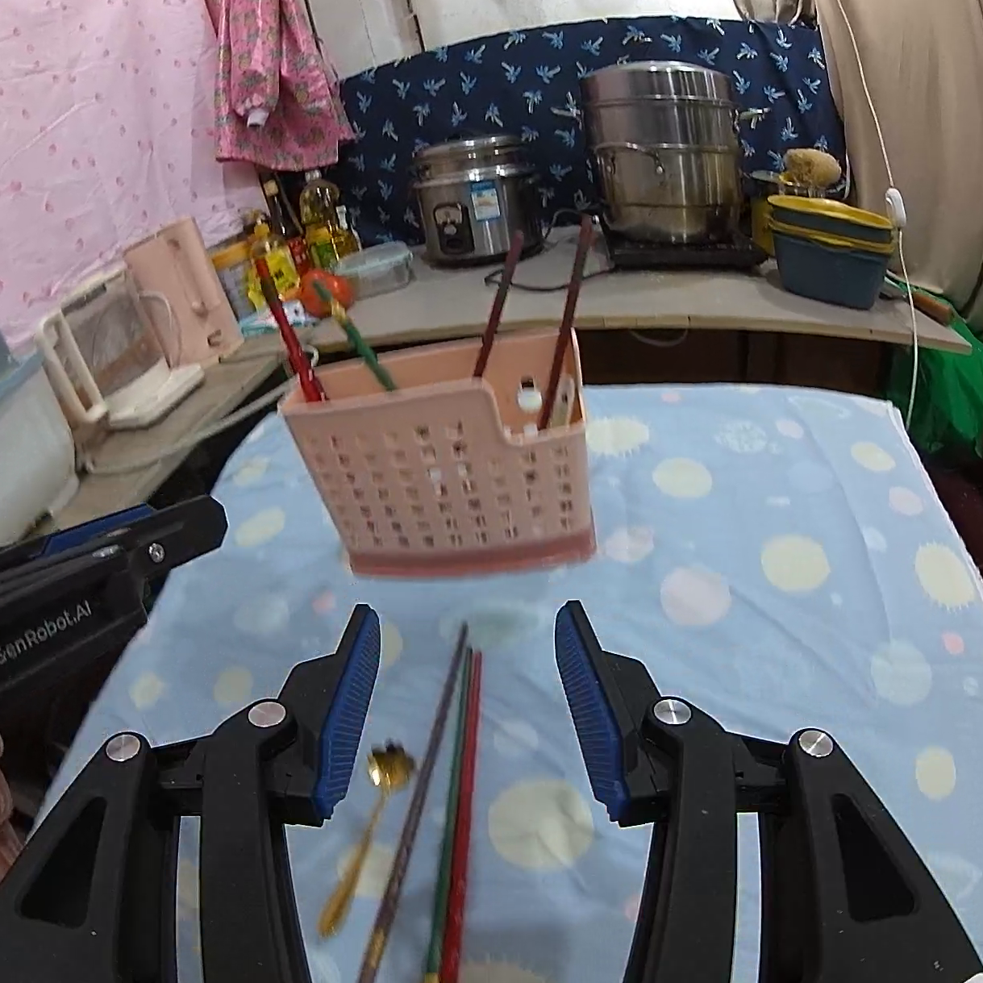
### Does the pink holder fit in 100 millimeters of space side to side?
no

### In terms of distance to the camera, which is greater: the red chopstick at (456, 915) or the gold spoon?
The gold spoon is deeper.

